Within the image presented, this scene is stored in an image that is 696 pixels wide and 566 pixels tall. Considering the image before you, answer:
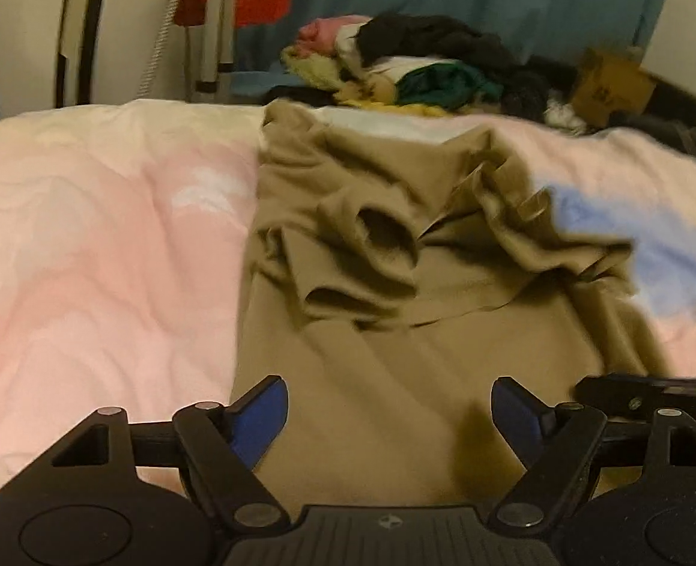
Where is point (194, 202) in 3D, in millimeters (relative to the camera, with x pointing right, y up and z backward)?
(-121, 62, -333)

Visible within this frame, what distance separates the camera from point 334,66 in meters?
1.15

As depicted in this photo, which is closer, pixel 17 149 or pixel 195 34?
pixel 17 149

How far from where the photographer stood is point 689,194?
0.53 m

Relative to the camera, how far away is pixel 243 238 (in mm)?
307

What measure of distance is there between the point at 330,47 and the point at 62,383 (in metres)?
1.17

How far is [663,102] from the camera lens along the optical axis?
1269mm

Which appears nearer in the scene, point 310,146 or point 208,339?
point 208,339

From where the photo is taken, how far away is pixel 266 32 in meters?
1.28

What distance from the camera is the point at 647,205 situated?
49.3 centimetres

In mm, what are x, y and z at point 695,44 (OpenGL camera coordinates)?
(1394, 986, -1220)

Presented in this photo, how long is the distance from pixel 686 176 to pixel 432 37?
2.387ft

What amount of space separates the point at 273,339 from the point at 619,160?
62.3 centimetres

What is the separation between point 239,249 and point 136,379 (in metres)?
0.12

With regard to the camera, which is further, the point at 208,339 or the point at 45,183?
the point at 45,183

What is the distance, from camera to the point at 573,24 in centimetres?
139.7

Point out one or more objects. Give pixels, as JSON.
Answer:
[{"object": "tan garment", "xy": [417, 333]}]

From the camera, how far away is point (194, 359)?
0.23m
